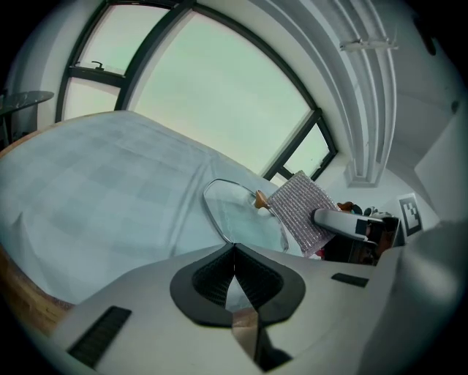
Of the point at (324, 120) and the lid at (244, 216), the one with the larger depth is the point at (324, 120).
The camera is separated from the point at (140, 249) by 4.1 inches.
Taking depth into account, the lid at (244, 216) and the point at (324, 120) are 64.7 inches apart.
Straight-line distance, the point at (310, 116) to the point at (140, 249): 65.3 inches.
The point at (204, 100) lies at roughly 30.6 inches from the camera.
